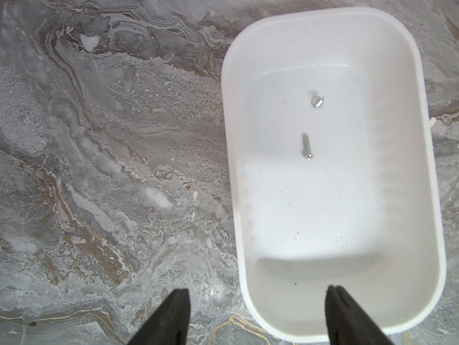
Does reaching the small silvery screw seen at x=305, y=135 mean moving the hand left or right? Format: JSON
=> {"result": "right"}
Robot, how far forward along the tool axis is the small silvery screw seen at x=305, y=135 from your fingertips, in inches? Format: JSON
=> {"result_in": 6.5}
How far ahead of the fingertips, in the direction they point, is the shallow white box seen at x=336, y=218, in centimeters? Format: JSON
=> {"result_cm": 12.7}
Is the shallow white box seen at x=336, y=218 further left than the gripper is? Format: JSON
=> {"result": false}
